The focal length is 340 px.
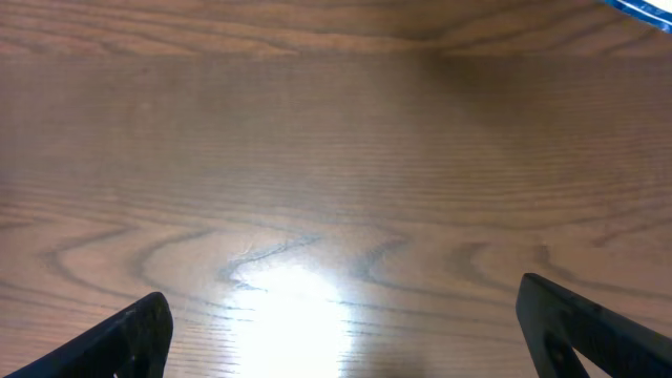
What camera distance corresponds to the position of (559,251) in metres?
0.32

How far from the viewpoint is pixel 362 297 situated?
338mm

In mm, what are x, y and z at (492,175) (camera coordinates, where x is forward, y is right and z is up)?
(324, 153, 11)

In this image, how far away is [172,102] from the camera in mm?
350

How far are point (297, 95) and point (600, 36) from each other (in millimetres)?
288

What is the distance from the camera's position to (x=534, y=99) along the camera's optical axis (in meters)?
0.32

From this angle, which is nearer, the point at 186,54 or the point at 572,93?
the point at 572,93

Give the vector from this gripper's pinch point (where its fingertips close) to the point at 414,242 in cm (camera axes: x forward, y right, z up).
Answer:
(23.7, 7.9, -1.8)

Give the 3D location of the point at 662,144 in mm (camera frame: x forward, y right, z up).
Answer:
(310, 302, 40)

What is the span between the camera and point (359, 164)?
335 mm

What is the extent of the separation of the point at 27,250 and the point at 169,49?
0.27 m

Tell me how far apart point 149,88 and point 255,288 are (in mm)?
234

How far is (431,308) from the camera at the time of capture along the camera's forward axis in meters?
0.33

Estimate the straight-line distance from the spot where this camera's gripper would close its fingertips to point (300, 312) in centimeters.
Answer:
26.7

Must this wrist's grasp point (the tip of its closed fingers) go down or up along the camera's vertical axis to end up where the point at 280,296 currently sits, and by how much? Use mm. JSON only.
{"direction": "down", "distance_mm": 76}

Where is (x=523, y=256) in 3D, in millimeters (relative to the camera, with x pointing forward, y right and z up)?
(323, 182, -66)

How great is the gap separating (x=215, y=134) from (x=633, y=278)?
0.42 metres

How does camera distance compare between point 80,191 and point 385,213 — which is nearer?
point 385,213

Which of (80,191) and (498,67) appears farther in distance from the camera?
(80,191)

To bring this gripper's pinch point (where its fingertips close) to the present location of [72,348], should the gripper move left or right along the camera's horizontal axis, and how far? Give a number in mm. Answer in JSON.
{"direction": "left", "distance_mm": 46}

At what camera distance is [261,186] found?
1.129ft

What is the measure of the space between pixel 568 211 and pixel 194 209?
1.201ft

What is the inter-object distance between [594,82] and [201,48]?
382 millimetres

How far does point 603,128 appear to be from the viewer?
31.4cm

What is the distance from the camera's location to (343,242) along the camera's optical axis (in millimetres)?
338
